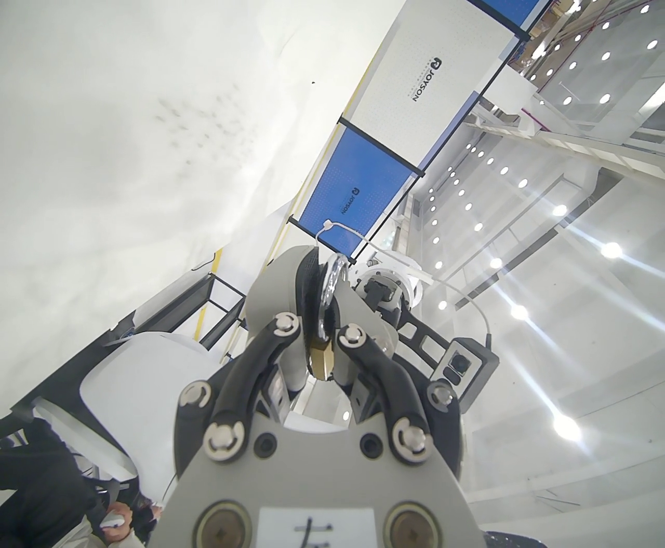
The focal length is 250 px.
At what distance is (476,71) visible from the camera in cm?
221.7

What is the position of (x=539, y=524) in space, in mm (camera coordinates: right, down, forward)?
(5155, 5950, 5125)

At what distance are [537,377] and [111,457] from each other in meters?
9.021

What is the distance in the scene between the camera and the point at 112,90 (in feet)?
0.395

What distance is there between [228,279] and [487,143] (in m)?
11.650

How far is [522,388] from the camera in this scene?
21.691ft

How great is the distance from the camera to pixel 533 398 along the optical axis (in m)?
6.346

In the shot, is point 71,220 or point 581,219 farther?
point 581,219

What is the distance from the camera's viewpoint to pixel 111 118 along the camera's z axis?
0.426 feet

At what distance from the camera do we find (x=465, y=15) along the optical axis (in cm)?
199.2

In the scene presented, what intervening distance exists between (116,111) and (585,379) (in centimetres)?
885.9

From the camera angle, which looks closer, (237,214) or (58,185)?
(58,185)

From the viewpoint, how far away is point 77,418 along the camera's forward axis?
366mm

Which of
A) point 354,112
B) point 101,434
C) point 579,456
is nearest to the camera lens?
point 101,434

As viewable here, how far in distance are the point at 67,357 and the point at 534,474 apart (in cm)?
913.4

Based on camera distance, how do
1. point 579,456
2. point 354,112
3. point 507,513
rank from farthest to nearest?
point 507,513
point 579,456
point 354,112

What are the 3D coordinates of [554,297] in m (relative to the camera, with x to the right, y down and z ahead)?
(6.607, 0.603, 6.766)

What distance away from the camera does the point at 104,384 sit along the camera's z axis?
376 millimetres

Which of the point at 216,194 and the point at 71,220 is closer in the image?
the point at 71,220

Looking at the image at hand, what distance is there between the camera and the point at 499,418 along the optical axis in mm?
6749

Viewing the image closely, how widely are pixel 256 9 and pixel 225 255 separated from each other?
2686 millimetres

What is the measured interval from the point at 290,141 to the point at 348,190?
320.9cm

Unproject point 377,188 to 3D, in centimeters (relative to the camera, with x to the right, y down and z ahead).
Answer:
(72.4, -115.9, 326.5)
